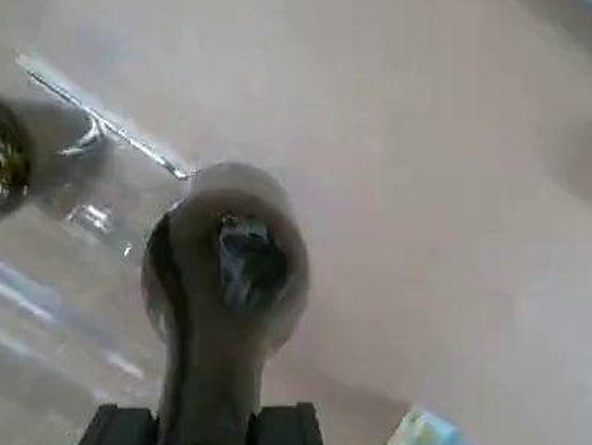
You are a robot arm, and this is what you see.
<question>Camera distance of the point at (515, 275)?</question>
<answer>618 millimeters, roughly.</answer>
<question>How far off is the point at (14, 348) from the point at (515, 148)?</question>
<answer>approx 525 millimeters</answer>
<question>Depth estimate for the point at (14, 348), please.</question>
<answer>537 millimeters or so.</answer>
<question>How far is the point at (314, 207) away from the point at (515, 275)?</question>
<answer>Looks like 222 millimeters.</answer>
